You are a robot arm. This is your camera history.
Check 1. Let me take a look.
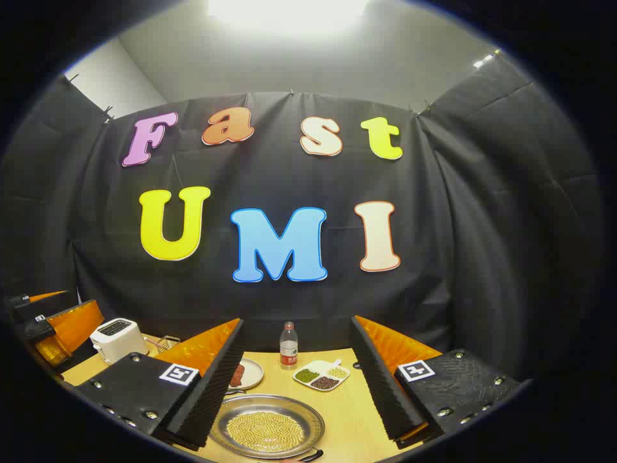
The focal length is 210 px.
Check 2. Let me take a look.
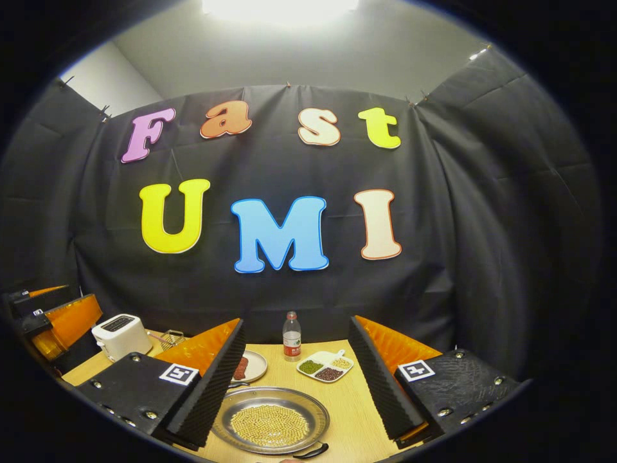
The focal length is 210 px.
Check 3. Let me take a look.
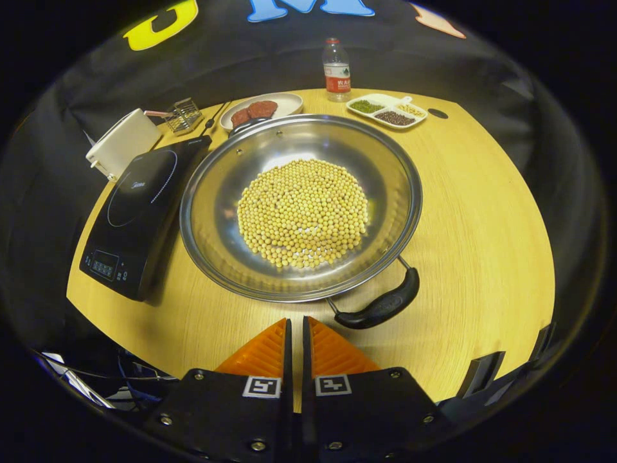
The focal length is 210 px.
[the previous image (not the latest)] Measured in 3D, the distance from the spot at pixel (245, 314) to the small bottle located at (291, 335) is 23.0 centimeters.
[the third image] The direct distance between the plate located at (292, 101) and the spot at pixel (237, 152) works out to 30.5 centimeters.
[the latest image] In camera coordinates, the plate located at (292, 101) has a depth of 43.5 centimeters.
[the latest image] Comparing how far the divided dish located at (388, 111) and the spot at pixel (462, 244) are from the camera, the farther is the divided dish located at (388, 111).
